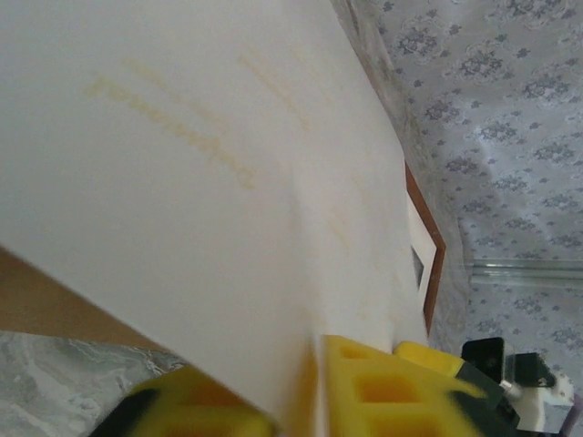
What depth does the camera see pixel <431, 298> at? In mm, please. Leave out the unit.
526
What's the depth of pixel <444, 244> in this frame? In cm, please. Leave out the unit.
57.0
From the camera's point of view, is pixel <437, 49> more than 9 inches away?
yes
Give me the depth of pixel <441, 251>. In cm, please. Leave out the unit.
56.7
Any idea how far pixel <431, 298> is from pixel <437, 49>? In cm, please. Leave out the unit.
34.4
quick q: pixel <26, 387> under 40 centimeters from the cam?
yes
